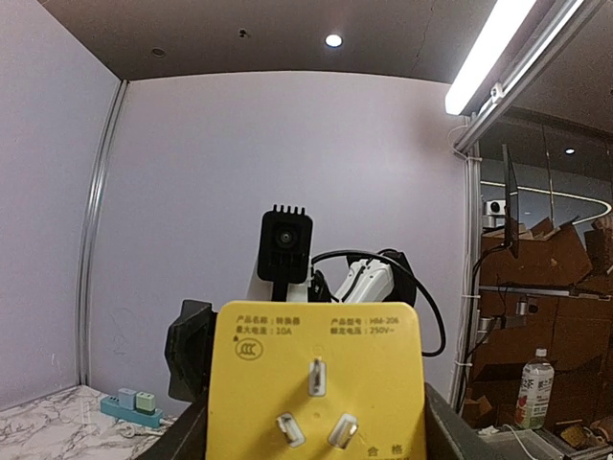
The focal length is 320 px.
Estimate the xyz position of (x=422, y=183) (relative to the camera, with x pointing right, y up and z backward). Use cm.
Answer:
(26.8, 12.8, -74.9)

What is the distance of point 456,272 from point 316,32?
6.383 ft

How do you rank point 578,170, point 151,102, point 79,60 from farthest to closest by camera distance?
point 578,170
point 151,102
point 79,60

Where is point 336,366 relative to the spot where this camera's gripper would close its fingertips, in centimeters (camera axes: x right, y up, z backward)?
(0.6, 1.7, 0.9)

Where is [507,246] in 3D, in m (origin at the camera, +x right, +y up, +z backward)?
(0.388, -0.021, -0.567)

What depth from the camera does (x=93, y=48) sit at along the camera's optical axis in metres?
1.978

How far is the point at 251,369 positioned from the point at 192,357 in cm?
10.8

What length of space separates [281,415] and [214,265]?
0.724 m

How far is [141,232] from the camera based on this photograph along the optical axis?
790mm

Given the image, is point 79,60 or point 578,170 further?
point 578,170

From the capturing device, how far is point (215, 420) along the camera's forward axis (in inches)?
3.02

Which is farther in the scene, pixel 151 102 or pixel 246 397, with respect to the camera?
pixel 151 102

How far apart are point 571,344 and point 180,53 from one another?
11.968 feet

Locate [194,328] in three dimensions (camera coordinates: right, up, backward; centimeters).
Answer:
(-6.1, -4.7, -15.5)

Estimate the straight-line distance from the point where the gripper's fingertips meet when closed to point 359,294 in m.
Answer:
0.347

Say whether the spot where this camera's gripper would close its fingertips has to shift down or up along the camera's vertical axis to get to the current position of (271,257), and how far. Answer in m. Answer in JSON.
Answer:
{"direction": "up", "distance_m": 0.039}

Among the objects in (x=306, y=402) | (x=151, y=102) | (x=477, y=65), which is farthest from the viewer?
(x=151, y=102)

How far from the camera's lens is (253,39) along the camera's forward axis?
202.8 centimetres

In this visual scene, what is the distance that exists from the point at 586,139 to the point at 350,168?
3.353 meters

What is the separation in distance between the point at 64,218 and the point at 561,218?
3764 mm

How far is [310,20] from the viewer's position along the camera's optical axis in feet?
5.976

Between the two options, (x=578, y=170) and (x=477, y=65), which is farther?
(x=578, y=170)

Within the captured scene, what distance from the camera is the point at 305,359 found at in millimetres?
85

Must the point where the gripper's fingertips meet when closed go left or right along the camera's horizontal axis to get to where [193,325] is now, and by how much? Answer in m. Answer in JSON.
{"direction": "left", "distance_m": 0.062}

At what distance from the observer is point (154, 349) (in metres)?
0.745

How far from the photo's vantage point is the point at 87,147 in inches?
29.74

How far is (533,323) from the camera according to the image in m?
1.726
